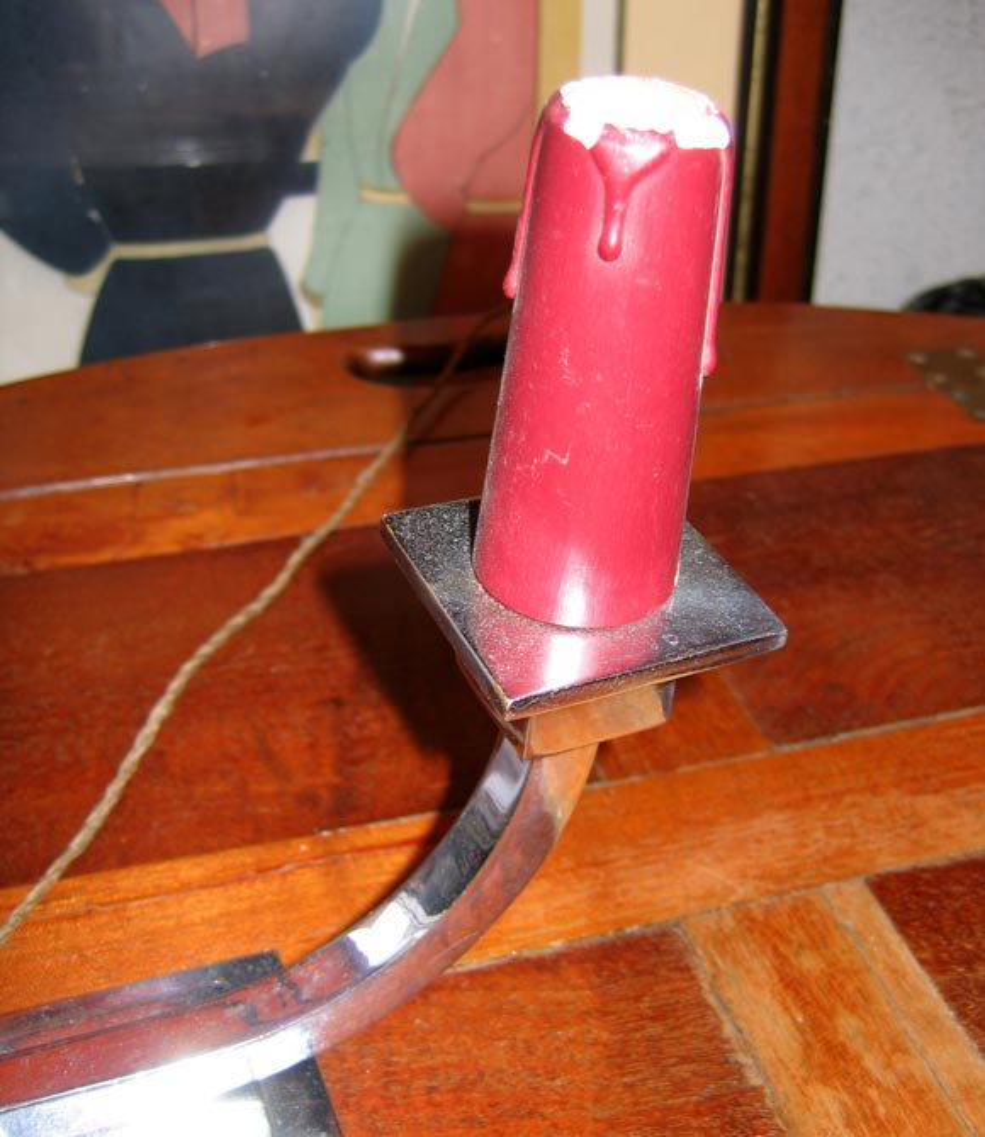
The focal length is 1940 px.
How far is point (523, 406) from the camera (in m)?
0.309
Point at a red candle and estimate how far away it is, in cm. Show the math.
Location: (607, 353)
Edges: (566, 623), (642, 84)
Apparent size = sqrt((642 - 566)^2 + (623 - 84)^2) = 544 px
Physical size ≈ 8.4 cm
Distance = focal length * physical size / apparent size = 1940 * 8.4 / 544 = 30.0 cm
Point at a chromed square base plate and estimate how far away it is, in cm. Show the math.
Location: (569, 654)
Edges: (420, 596), (776, 647)
Apparent size = sqrt((776 - 420)^2 + (647 - 596)^2) = 360 px
Physical size ≈ 5.9 cm
Distance = focal length * physical size / apparent size = 1940 * 5.9 / 360 = 31.8 cm
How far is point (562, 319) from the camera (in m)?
0.297
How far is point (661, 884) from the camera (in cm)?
40.3
